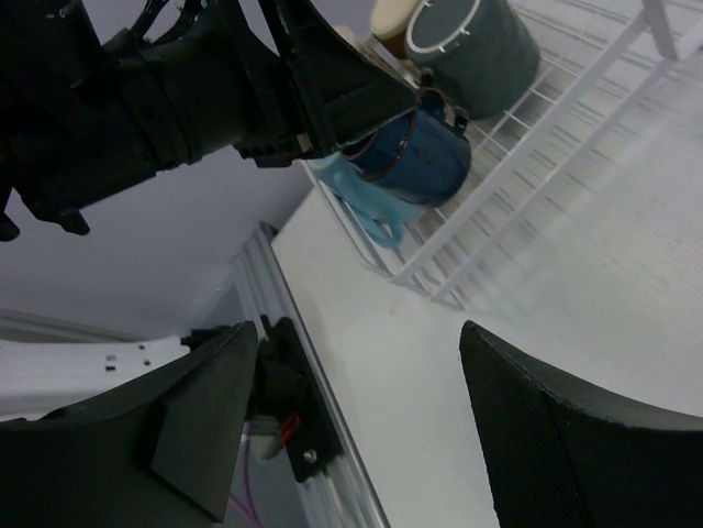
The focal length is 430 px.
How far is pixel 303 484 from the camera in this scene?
0.468 meters

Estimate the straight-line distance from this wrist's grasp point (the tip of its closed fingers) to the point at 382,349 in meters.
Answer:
0.315

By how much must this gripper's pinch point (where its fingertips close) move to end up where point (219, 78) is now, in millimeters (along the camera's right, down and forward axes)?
(-61, -103, 41)

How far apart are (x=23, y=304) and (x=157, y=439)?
71.6 cm

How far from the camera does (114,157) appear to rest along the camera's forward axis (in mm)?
178

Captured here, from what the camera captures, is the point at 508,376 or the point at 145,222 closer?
the point at 508,376

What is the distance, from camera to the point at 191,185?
609mm

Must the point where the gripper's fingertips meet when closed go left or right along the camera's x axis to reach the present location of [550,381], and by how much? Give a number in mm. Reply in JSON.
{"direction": "right", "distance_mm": 41}

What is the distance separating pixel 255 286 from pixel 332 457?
0.297m

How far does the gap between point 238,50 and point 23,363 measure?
333mm

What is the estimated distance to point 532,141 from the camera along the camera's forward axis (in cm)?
28.9

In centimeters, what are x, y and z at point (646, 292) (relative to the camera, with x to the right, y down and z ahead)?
(20.4, 1.5, 30.5)

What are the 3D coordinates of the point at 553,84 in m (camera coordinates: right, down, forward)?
(0.183, -0.176, 0.405)

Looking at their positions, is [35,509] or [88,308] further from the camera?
[88,308]

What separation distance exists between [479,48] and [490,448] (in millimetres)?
313

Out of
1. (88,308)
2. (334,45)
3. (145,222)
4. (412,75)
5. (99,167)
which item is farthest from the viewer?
(88,308)

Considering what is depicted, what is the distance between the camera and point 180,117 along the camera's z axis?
0.182 meters

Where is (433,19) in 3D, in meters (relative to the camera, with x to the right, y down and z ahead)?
(0.059, -0.204, 0.348)

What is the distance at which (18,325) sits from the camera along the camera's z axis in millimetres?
622

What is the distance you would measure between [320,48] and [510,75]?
21.0 centimetres

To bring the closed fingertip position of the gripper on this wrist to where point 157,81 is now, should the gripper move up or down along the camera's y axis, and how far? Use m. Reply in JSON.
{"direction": "up", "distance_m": 0.095}

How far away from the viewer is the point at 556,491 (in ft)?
0.249

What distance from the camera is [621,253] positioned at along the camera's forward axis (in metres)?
0.324

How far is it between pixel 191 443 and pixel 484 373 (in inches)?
3.01

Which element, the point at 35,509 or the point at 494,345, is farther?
the point at 494,345

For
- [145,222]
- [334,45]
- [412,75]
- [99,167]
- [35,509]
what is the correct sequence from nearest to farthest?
[35,509], [99,167], [334,45], [412,75], [145,222]

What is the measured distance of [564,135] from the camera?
38.5cm
